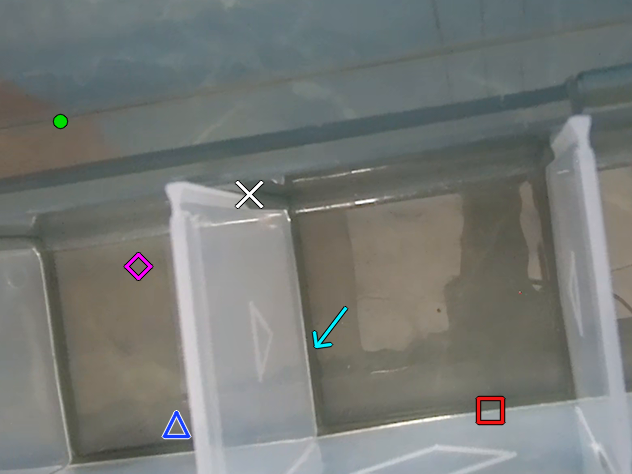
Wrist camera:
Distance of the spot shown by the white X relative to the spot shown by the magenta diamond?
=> Just about 2.1 inches.
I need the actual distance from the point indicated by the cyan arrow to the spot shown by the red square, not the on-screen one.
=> Roughly 2.0 inches in a straight line.
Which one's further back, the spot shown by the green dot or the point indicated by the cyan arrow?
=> The spot shown by the green dot is further away.
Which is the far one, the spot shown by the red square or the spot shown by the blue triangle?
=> The spot shown by the blue triangle is further away.
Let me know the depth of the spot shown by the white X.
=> Depth: 5.3 inches.
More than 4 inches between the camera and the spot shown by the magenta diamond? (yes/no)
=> yes
